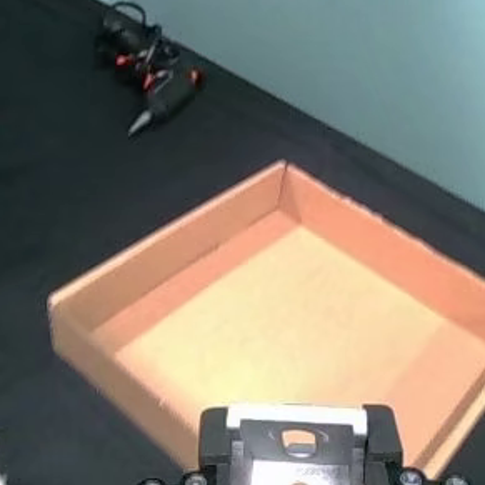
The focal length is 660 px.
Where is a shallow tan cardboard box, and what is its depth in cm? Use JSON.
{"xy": [279, 294], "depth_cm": 42.2}
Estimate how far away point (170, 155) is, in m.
0.527
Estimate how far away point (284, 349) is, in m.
0.387
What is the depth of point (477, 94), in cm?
78.1
